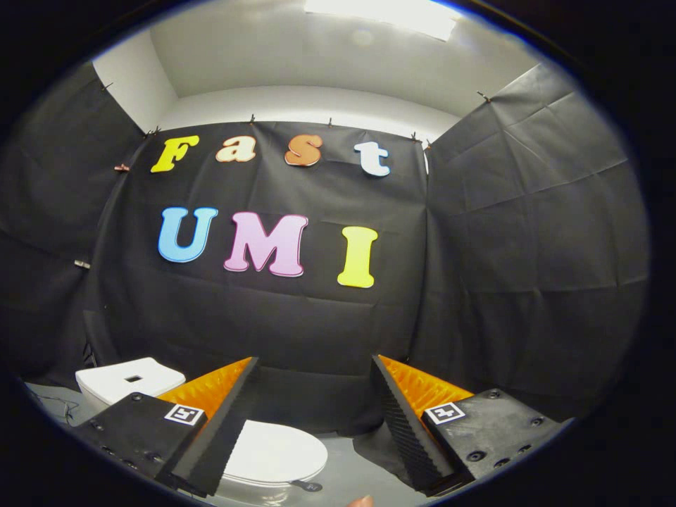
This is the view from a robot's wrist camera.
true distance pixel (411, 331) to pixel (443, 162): 41 inches
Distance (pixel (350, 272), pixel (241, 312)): 21 inches
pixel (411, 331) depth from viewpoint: 40 inches
